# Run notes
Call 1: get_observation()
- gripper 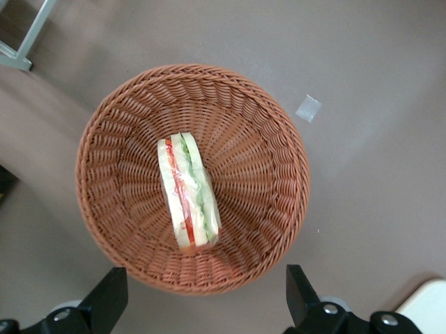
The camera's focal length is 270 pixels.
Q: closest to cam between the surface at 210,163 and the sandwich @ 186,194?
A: The sandwich @ 186,194
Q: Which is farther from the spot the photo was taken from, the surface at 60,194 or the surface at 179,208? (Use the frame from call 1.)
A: The surface at 60,194
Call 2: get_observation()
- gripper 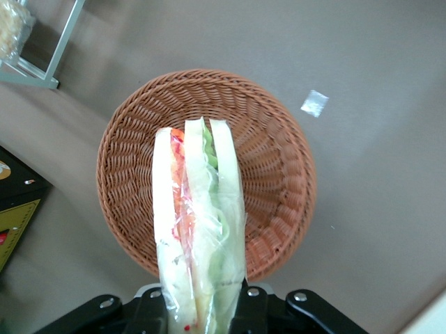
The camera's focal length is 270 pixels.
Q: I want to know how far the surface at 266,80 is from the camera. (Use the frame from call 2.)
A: 0.371 m
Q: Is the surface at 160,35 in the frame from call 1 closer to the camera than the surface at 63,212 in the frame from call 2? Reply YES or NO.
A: YES
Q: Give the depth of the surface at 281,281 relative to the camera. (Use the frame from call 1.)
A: 0.412 m
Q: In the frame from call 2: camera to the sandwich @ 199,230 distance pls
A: 0.119 m
